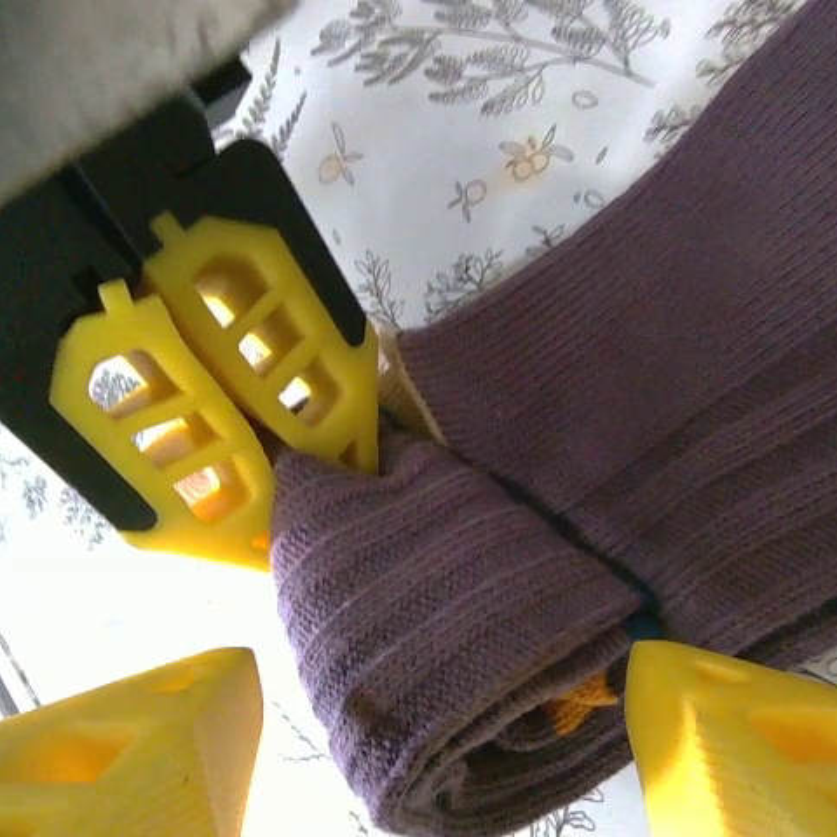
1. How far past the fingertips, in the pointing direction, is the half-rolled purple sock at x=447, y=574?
1.0 centimeters.
